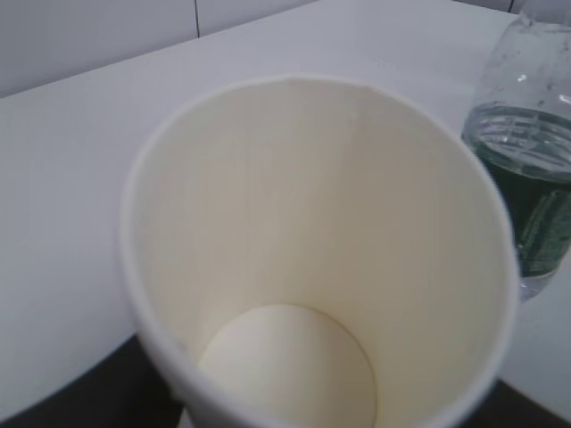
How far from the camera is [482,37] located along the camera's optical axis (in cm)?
55.9

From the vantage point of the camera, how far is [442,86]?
431mm

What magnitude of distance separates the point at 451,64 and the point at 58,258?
1.394 ft

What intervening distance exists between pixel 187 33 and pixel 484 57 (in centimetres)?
33.3

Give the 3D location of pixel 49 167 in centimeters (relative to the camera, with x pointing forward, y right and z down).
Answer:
(29.2, -15.6, -2.1)

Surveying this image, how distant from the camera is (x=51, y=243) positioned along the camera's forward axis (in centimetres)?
23.6

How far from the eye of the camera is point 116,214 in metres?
0.26

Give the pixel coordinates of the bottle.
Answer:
(526,179)

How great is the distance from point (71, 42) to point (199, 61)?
116 mm

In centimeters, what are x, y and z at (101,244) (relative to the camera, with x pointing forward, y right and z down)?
(23.7, -9.9, 2.4)

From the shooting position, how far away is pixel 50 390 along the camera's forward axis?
0.565 feet

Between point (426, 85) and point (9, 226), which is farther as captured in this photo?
point (426, 85)

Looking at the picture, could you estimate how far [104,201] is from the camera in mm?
267

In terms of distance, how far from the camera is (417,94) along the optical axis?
0.41 meters

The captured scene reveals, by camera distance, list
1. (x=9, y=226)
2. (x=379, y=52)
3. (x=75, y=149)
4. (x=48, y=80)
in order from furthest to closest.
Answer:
1. (x=379, y=52)
2. (x=48, y=80)
3. (x=75, y=149)
4. (x=9, y=226)

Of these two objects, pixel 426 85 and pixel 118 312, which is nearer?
pixel 118 312

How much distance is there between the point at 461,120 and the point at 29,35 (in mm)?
363

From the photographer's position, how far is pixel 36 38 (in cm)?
36.4
